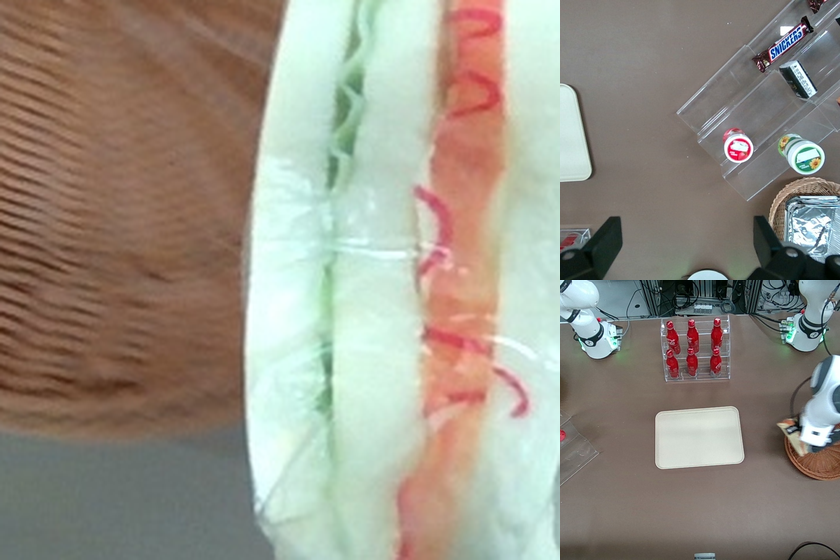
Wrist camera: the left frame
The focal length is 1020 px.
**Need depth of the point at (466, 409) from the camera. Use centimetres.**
It's 13.0 centimetres away.

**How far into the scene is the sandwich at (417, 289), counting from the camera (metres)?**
Roughly 0.137 metres.

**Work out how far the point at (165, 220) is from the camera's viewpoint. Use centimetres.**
It's 35.1 centimetres away.

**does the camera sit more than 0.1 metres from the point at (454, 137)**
yes

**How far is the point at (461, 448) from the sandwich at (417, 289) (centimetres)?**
Close to 2.2 centimetres.

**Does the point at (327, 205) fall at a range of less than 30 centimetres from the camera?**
yes

